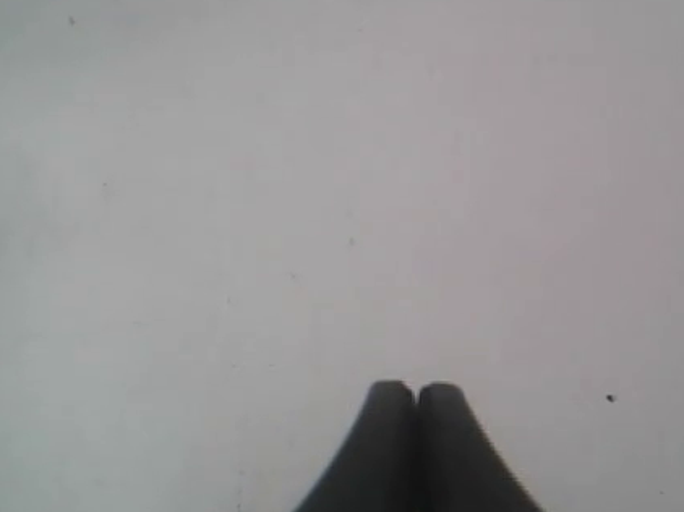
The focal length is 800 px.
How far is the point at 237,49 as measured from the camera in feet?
1.015

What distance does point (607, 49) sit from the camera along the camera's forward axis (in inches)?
11.14

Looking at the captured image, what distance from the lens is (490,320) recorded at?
0.297m

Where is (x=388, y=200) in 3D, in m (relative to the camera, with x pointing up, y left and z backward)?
(0.021, -0.018, -0.302)

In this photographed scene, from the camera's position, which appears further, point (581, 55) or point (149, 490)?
point (149, 490)

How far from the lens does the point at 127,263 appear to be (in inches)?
12.67

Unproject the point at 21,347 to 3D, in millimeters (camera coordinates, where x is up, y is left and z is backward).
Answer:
(-36, 126, -332)

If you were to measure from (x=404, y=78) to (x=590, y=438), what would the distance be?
0.151m

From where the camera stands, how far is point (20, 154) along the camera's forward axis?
0.328m

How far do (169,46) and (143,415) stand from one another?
14.4cm

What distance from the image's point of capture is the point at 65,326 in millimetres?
328

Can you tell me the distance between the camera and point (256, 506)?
0.318 m

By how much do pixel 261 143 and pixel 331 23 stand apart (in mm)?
52

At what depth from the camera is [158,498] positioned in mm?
326

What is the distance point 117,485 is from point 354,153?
162 millimetres

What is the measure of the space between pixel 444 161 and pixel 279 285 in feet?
0.261

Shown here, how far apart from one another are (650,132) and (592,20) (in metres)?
0.046

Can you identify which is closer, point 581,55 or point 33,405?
point 581,55

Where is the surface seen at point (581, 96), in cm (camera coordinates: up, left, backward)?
(5.8, -8.7, -28.6)

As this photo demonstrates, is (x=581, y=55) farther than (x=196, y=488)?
No

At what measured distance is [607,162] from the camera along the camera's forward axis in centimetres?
28.5
